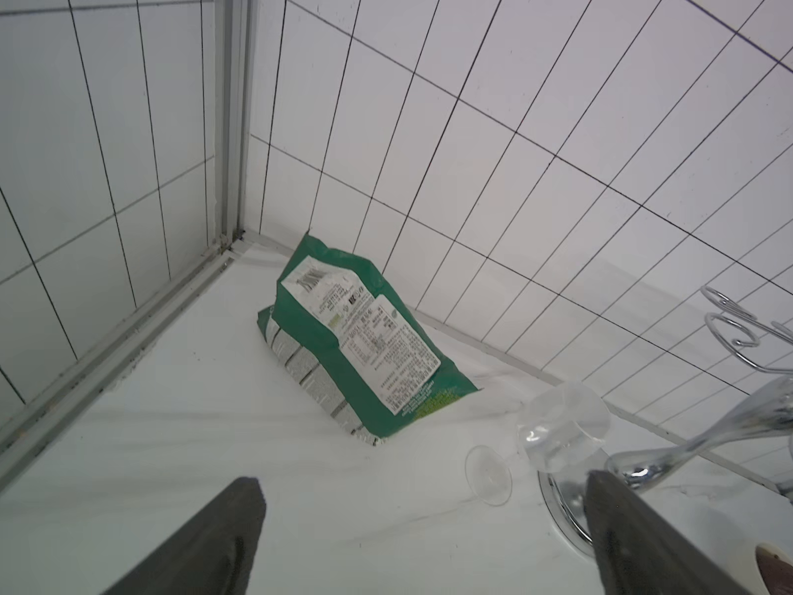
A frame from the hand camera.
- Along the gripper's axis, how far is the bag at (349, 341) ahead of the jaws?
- 9.0 in
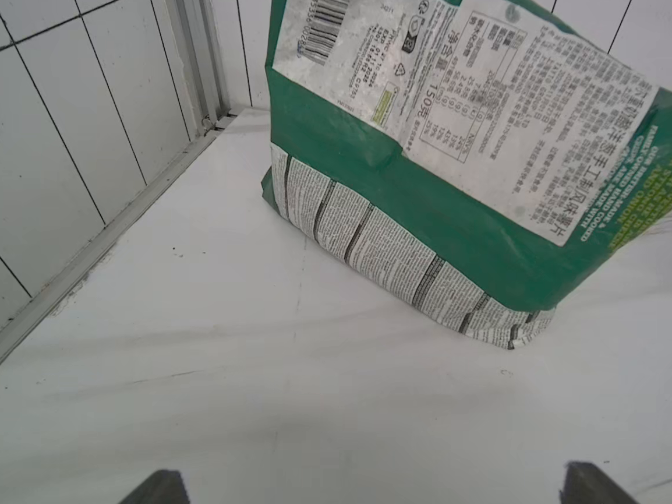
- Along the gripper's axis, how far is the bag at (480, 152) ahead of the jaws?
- 4.7 in
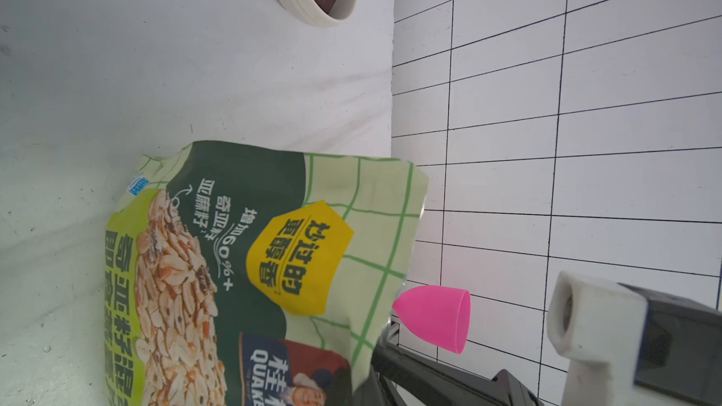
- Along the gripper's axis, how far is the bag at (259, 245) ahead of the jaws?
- 1.0 in
